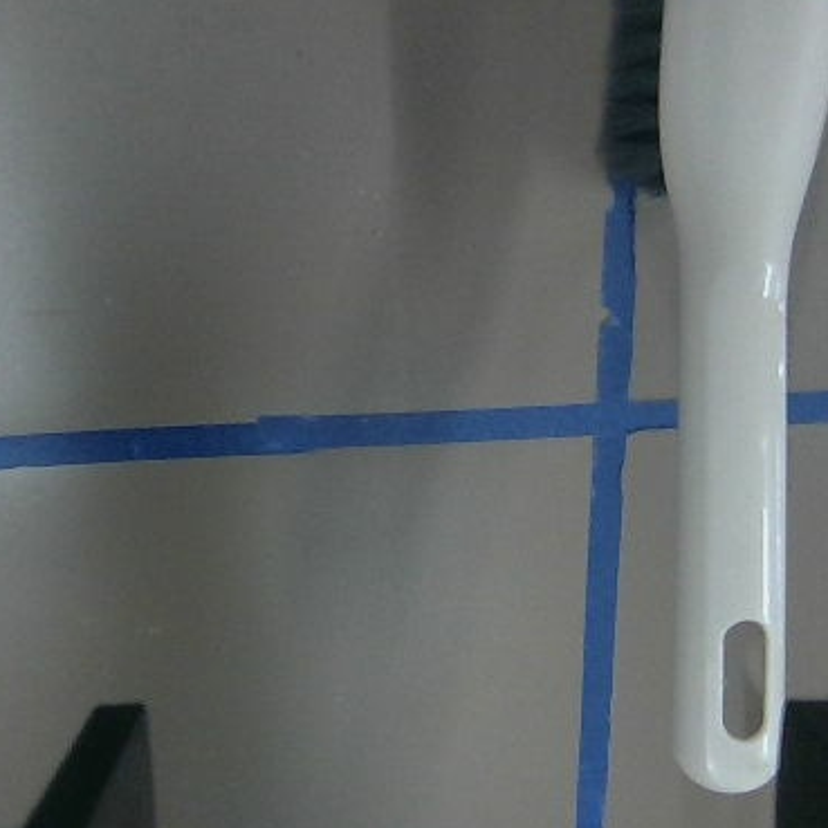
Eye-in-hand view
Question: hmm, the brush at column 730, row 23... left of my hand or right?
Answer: right

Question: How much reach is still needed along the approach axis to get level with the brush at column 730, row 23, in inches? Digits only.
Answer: 3.4

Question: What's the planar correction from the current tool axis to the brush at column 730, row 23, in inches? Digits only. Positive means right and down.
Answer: 2.3, -4.6

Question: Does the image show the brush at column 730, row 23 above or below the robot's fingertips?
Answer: above

